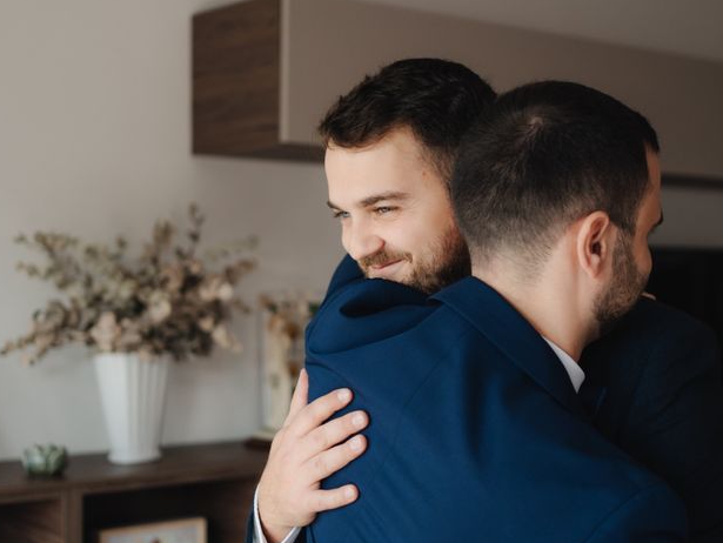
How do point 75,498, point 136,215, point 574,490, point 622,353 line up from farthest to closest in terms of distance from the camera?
point 136,215, point 75,498, point 622,353, point 574,490

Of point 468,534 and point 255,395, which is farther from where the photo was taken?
point 255,395

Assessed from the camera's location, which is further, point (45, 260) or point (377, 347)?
point (45, 260)

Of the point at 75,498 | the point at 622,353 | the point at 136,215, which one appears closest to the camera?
the point at 622,353

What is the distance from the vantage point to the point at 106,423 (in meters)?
3.15

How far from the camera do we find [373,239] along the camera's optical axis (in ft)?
5.00

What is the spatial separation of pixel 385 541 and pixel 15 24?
7.71ft

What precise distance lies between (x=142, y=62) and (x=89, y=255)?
0.60 meters

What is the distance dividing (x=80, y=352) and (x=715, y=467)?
224cm

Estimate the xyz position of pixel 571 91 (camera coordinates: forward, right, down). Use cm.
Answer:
(120, 23, -19)

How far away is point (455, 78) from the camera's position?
1.59 metres

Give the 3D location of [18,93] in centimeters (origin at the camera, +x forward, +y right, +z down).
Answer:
(307, -94, -49)

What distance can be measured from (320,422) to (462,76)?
56 centimetres

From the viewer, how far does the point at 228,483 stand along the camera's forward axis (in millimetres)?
3195

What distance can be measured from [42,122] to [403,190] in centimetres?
188

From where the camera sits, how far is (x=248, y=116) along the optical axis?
10.3ft

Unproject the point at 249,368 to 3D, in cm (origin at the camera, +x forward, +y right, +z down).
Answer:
(347, -35, 30)

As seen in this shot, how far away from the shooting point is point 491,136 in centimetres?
122

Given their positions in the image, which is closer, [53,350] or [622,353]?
[622,353]

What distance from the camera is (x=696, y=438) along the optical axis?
125cm

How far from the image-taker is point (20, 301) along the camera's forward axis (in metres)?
3.07

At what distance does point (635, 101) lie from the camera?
3799 mm

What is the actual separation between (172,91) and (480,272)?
2242 millimetres
